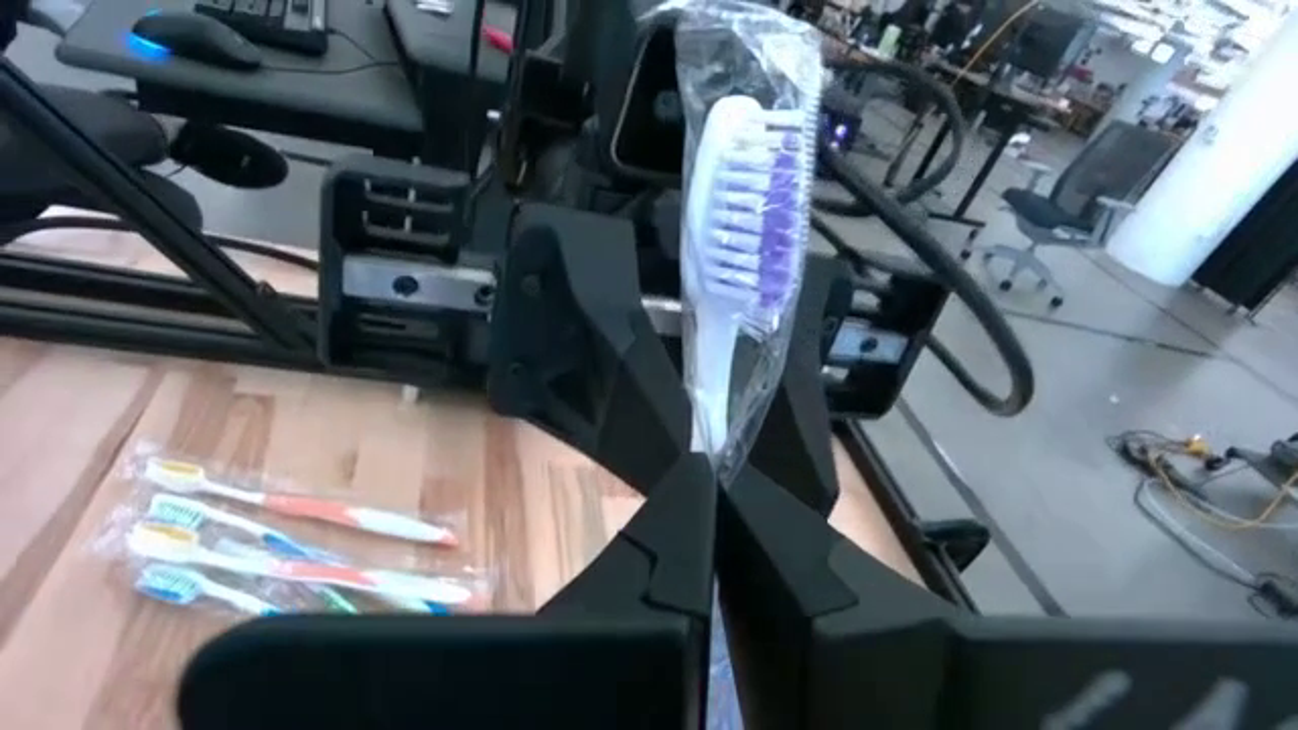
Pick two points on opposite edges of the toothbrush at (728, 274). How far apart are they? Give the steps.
Actual size ≈ 1.8 cm
Edge pixels: (683, 271), (796, 280)
Apparent size = √((796 - 683)² + (280 - 271)²) = 113 px
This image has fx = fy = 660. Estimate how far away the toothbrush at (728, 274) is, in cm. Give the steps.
Depth = focal length × actual size / apparent size = 660 × 1.8 / 113 = 10.5 cm
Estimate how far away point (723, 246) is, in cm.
10.8
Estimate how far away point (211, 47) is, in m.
0.73
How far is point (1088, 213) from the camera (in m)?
3.97
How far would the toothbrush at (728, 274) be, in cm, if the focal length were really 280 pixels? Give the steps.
Depth = focal length × actual size / apparent size = 280 × 1.8 / 113 = 4.5 cm
